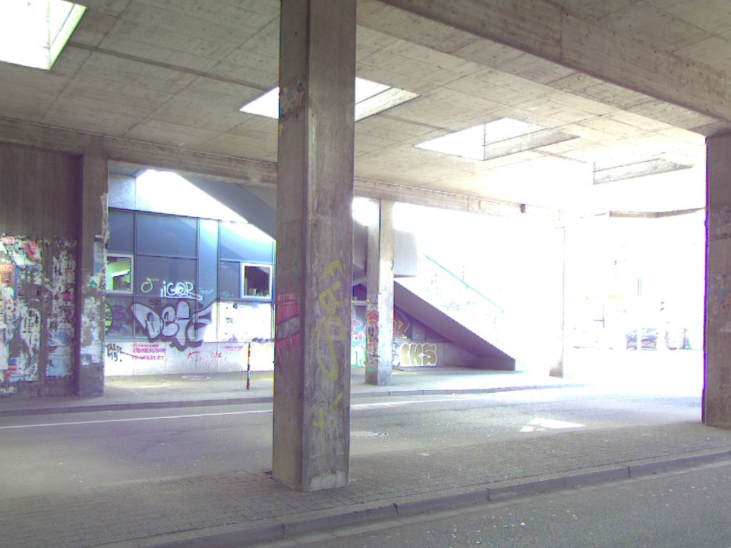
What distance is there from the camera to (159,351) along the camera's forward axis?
16.3 m

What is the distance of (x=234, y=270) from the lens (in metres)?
17.5

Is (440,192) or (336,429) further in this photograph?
(440,192)

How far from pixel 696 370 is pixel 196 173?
32.8 feet

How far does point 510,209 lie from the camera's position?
19.2m

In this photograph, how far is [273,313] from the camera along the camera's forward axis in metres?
5.53

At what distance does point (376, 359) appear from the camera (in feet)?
52.3

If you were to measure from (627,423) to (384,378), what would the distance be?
7.67 m

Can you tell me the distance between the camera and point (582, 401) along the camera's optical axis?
12584mm

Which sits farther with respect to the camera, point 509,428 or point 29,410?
point 29,410

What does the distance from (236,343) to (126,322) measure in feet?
10.3

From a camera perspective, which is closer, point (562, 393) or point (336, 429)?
point (336, 429)

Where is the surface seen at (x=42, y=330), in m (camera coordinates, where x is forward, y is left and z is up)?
(11.48, 6.02, -0.99)

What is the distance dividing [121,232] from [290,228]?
38.9ft

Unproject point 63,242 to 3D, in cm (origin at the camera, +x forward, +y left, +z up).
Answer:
(1180, 572, 59)

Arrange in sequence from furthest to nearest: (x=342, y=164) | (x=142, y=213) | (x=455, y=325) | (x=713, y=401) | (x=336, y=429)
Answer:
1. (x=455, y=325)
2. (x=142, y=213)
3. (x=713, y=401)
4. (x=336, y=429)
5. (x=342, y=164)

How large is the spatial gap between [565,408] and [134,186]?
11243mm

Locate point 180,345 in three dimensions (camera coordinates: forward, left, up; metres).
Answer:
(16.51, 4.88, -1.79)

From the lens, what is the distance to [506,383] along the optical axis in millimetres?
17170

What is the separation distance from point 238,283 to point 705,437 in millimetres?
12348

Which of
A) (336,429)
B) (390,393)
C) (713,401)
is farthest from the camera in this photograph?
(390,393)

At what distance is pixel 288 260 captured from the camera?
5358mm

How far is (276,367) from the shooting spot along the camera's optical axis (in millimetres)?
5421
